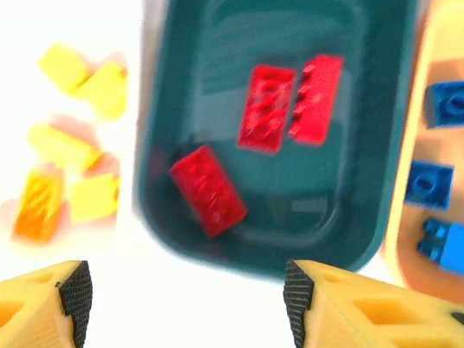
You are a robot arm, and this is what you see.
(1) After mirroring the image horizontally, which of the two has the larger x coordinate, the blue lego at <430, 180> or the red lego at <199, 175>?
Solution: the red lego
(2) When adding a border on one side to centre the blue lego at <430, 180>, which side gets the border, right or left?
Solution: right
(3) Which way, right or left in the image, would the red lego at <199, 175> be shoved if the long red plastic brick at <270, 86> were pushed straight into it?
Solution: left
